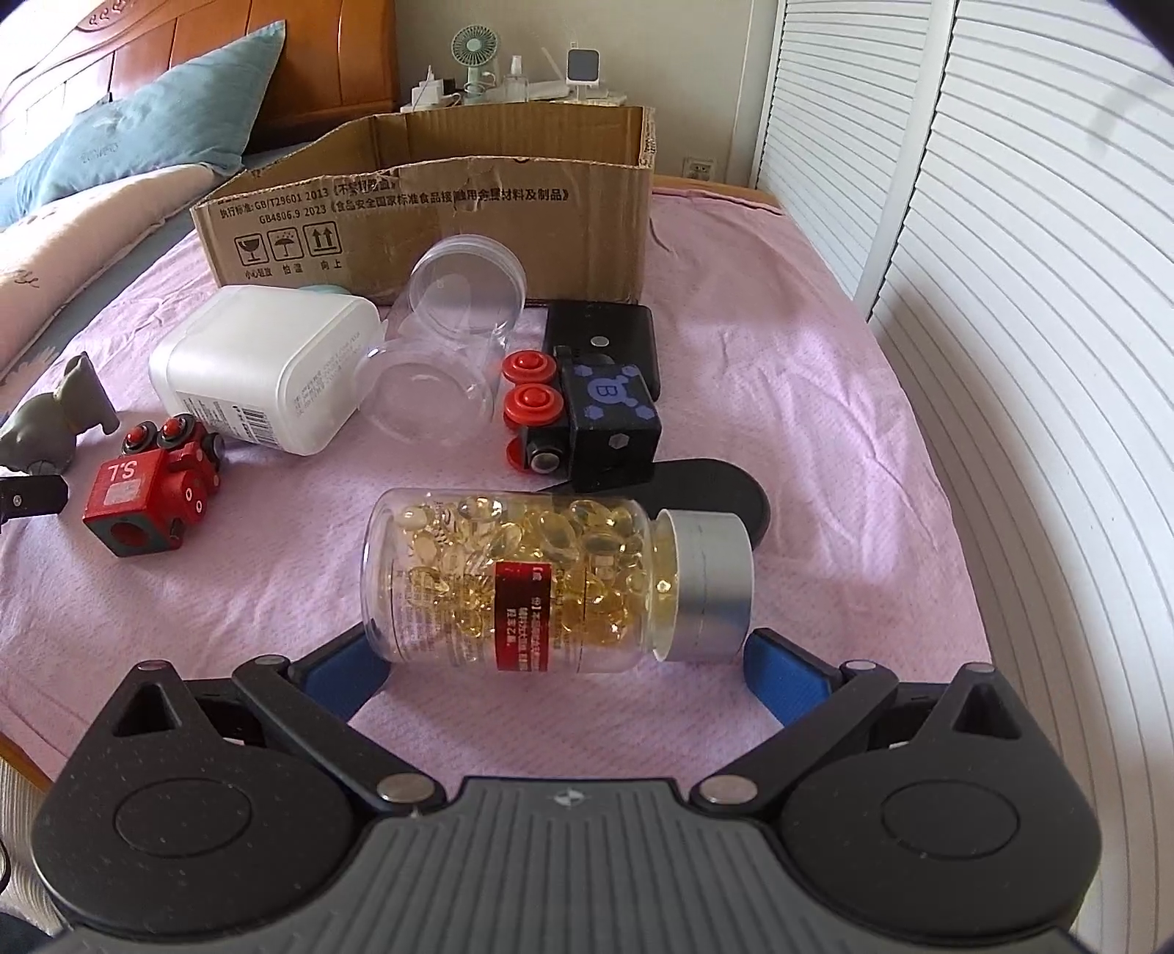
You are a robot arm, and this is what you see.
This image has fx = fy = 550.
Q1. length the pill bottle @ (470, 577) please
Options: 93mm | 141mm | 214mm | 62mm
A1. 93mm

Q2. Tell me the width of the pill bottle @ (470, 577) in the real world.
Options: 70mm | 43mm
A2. 43mm

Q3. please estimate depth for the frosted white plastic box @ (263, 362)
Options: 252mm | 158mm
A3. 158mm

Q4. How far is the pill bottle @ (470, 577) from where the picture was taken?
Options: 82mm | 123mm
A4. 123mm

